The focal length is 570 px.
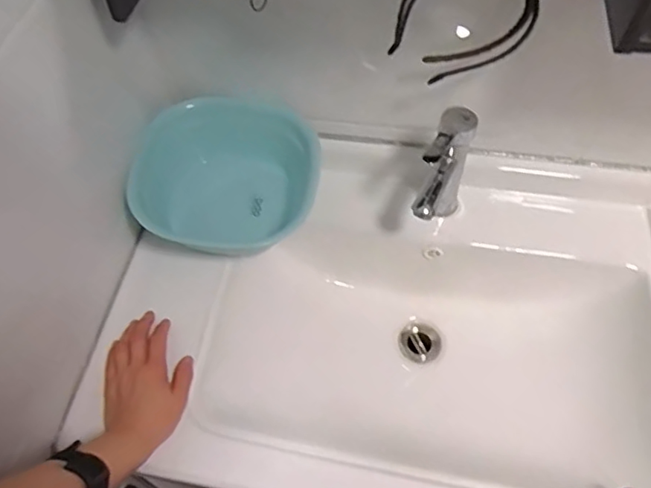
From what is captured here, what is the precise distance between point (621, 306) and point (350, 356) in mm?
351

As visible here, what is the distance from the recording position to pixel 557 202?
31.39 inches

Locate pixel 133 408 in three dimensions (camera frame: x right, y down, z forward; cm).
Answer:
(-20.9, 17.8, 61.7)

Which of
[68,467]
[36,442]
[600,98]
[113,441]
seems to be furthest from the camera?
[600,98]

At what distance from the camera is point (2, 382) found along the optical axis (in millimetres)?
595

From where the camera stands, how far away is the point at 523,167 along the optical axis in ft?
2.567

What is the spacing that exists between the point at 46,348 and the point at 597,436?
682 millimetres

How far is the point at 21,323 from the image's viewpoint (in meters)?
0.574

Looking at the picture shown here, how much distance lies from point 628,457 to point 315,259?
45.4 centimetres

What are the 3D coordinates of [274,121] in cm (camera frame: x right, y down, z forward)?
(-7.3, -17.2, 79.0)

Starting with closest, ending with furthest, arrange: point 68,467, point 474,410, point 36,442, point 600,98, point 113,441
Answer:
point 68,467, point 113,441, point 36,442, point 600,98, point 474,410

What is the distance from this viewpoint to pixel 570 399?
793 millimetres

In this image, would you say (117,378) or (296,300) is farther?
(296,300)

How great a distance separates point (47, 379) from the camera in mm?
632

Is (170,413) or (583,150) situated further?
(583,150)

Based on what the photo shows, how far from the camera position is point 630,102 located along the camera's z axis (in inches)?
28.93

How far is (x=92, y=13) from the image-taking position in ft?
1.972

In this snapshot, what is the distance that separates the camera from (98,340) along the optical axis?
681mm

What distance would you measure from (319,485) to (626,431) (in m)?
0.400

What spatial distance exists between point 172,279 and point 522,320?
47.3 cm

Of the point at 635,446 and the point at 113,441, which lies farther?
the point at 635,446

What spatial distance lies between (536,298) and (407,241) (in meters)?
0.184

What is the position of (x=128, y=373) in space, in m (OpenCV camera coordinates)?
(-0.222, 0.146, 0.637)
